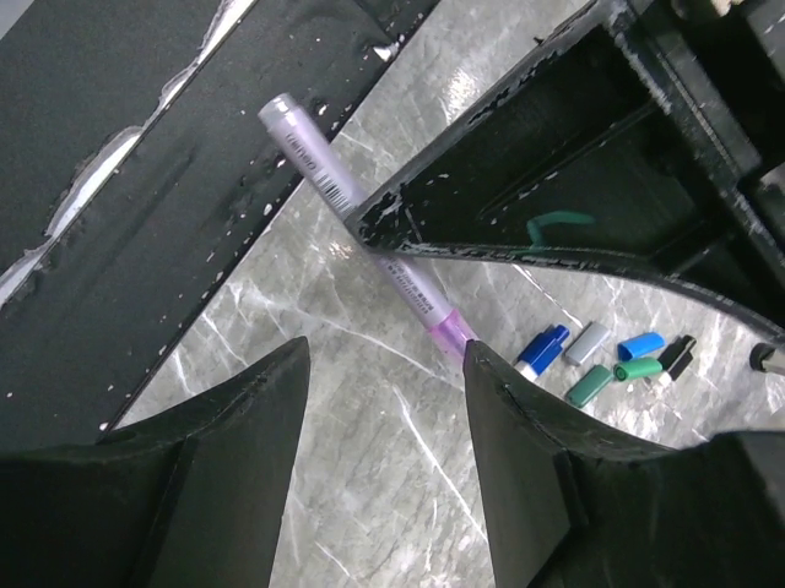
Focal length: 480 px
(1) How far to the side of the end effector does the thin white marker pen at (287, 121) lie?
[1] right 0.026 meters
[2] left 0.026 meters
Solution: 2
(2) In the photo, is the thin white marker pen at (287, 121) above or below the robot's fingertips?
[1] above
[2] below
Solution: 1
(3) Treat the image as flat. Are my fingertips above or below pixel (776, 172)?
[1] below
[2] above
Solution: 1
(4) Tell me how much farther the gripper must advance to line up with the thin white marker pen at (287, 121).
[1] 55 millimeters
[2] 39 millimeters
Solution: 2
